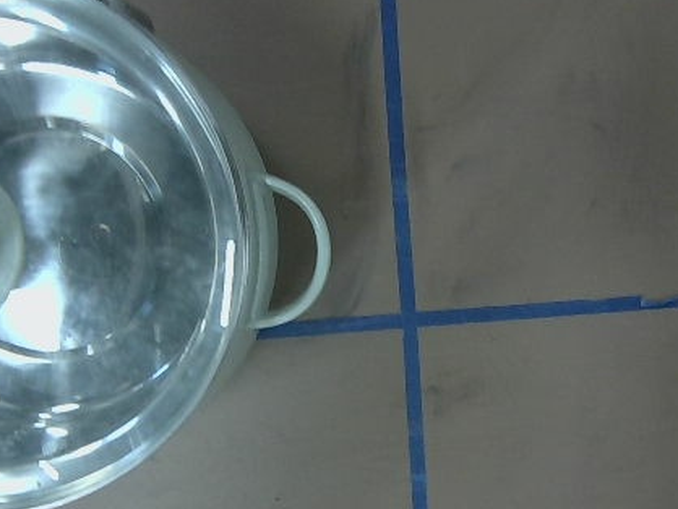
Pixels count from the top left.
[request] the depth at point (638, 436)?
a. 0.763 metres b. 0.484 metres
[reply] b
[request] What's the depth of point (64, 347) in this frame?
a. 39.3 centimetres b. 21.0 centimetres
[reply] a
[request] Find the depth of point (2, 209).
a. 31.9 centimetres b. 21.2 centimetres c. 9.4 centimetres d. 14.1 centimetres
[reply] a
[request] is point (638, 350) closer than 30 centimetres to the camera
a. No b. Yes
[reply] a
